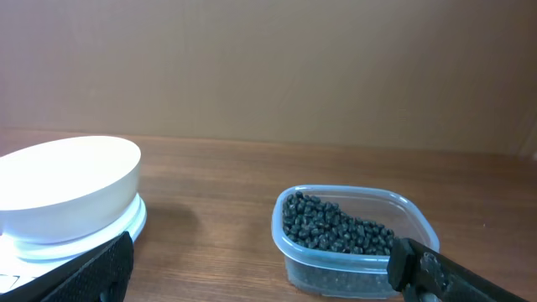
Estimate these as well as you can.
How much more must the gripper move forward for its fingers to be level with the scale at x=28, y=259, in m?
0.135 meters
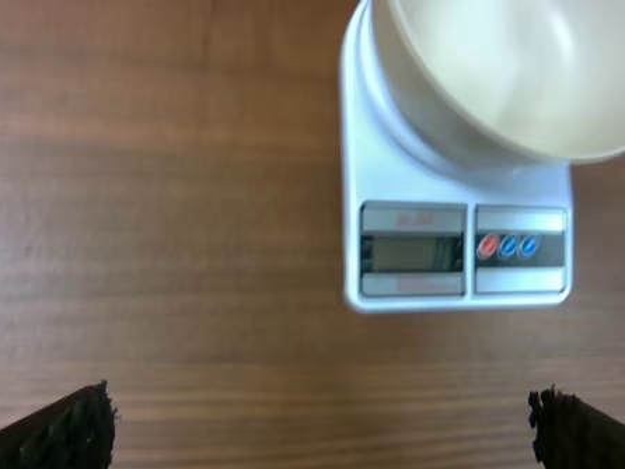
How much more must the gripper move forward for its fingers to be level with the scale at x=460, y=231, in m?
0.181 meters
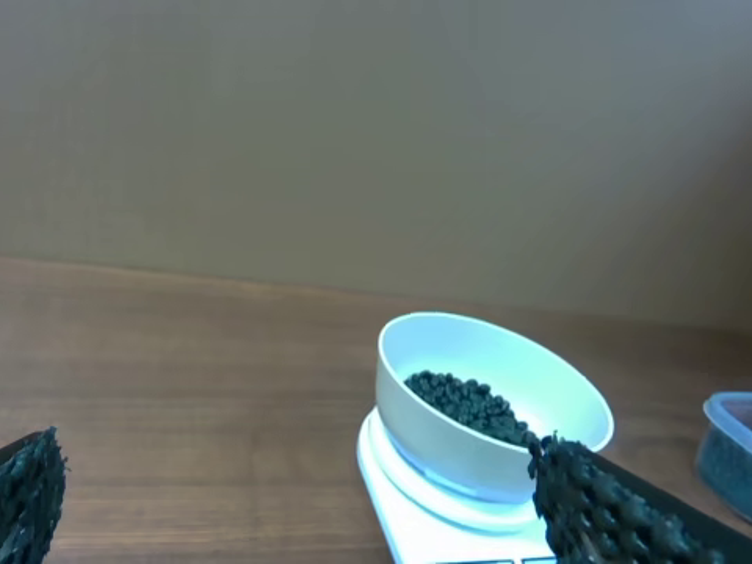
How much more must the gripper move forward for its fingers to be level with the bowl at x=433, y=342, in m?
0.297 meters
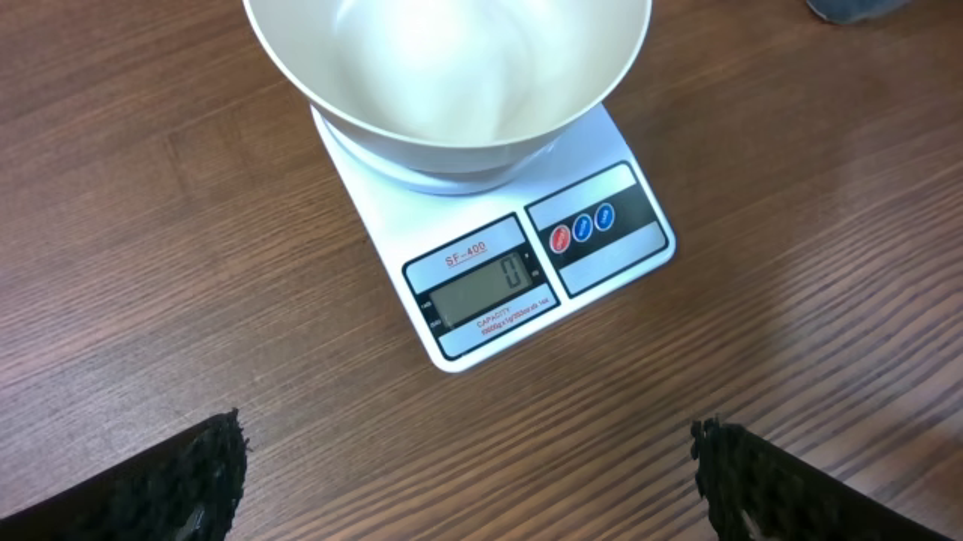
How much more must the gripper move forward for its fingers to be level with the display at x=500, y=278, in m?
0.157 meters
